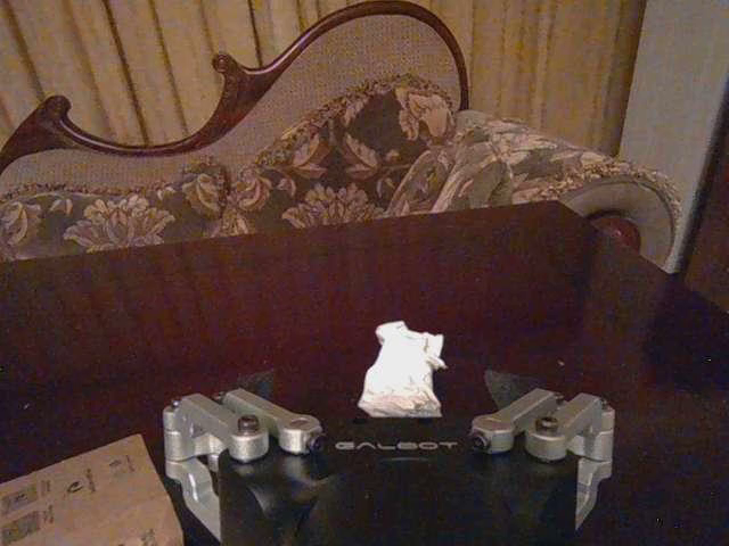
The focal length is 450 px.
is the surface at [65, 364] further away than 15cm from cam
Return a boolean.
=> true
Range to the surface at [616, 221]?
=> 86.1cm
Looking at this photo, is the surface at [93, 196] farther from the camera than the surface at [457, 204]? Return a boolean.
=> true
